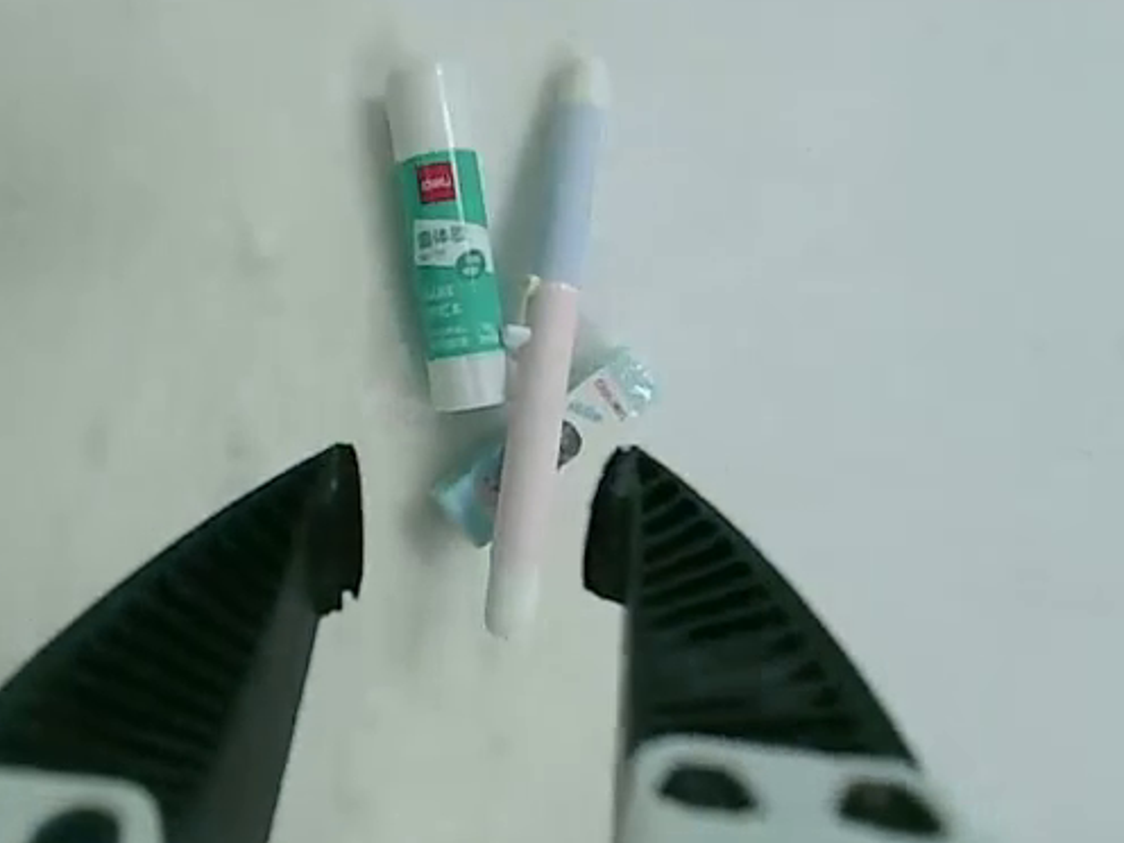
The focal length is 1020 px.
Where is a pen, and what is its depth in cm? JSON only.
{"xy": [583, 89], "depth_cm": 26.7}
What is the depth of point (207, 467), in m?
0.24
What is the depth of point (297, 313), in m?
0.25
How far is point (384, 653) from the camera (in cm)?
25.0
